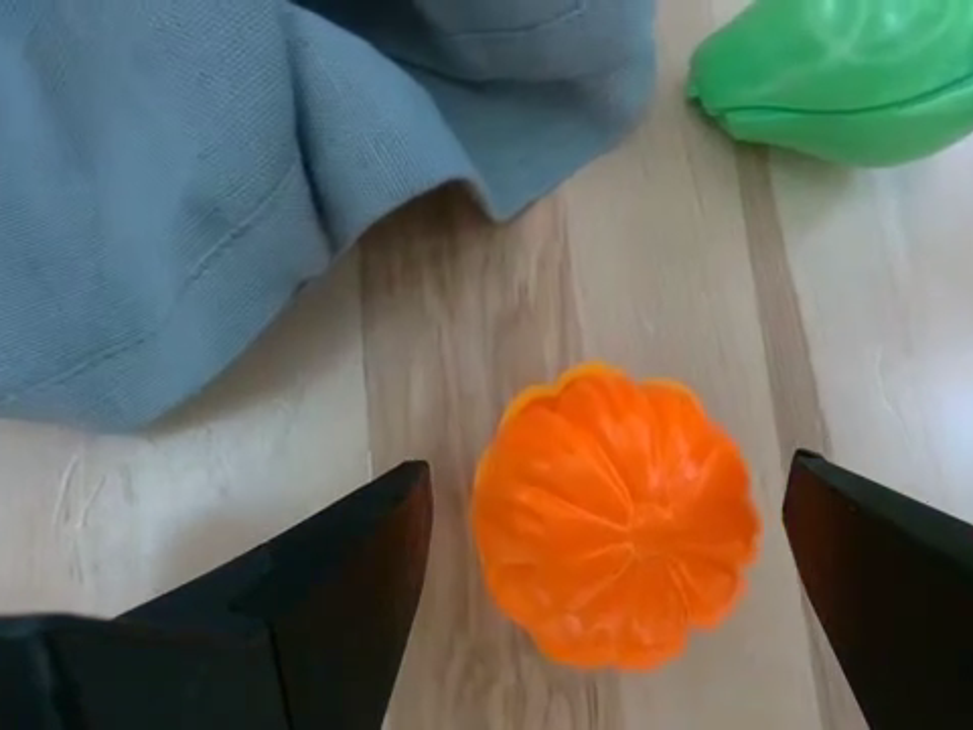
how much to move the arm left or right and up or down so it lines up with the round green cabbage-like toy
Answer in a sentence.
Answer: Correction is 5.1 cm to the right and 6.5 cm up.
How far off is the ribbed orange toy fruit from the hand's fingertips? Tell me briefly.
Answer: About 0.7 cm straight-line.
Does the ray from the fingers go within 4 cm of the grey cloth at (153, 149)? Yes or no?
Answer: no
Approach-axis distance from fingertips to the round green cabbage-like toy, please. Tell me briefly.
Answer: Around 4.3 cm to go.
